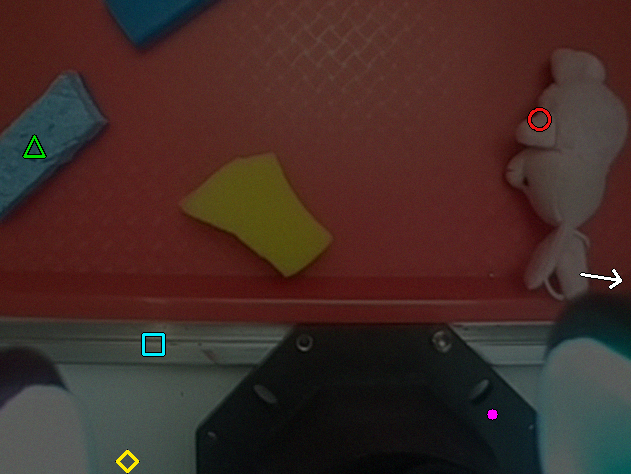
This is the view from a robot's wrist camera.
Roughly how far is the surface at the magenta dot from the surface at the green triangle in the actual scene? 0.230 metres
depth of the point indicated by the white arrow 0.284 metres
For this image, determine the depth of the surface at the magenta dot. 0.274 metres
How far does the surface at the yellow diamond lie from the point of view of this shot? 0.292 metres
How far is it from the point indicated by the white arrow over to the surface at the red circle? 0.085 metres
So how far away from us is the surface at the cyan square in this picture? 0.287 metres
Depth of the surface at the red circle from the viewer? 0.261 metres
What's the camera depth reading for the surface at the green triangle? 0.268 metres
